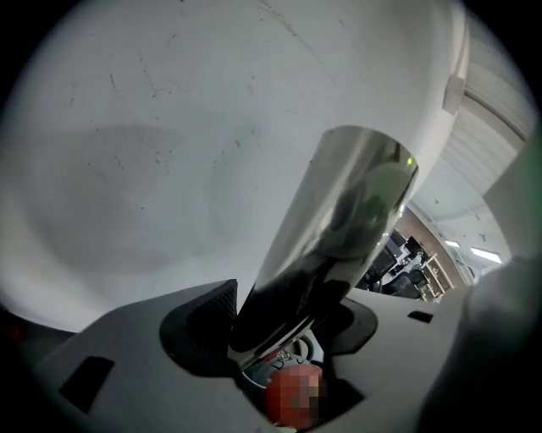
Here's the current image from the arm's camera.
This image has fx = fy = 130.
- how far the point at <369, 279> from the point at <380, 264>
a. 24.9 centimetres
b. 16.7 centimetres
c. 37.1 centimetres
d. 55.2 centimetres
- a
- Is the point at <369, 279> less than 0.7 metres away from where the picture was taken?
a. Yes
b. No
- b
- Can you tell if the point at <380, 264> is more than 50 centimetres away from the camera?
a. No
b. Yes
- b
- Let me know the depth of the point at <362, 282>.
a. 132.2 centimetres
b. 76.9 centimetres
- a
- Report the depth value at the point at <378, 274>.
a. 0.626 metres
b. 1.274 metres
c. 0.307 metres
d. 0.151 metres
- b
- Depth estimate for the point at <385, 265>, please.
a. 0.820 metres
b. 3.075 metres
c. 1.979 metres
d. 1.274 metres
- d
